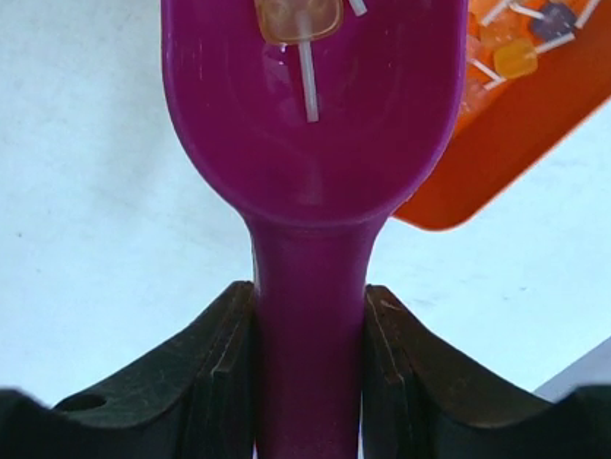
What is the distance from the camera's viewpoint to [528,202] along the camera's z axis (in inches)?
16.24

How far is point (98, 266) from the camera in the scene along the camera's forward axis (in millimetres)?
392

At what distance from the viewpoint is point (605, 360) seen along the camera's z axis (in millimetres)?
616

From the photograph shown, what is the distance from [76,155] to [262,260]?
0.248 m

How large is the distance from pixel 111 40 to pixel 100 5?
18 millimetres

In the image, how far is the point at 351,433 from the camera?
11.6cm

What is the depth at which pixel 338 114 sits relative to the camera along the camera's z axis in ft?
0.322

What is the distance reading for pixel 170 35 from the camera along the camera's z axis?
0.093 meters

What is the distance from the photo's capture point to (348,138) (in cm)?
9.9

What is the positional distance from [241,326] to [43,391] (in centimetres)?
46.4

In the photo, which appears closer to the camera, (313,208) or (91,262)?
(313,208)

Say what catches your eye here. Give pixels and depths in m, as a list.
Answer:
- orange tin [531,123]: 0.304 m
- scoop [312,95]: 0.097 m

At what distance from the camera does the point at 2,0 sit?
0.250 metres

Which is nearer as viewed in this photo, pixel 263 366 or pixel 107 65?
pixel 263 366

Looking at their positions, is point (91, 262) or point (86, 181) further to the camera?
point (91, 262)

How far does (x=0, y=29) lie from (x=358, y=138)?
0.232 metres

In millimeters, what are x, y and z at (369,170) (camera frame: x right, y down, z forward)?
(11, -10, 100)

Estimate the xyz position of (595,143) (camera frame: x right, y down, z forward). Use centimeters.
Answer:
(19.3, -5.7, 37.7)
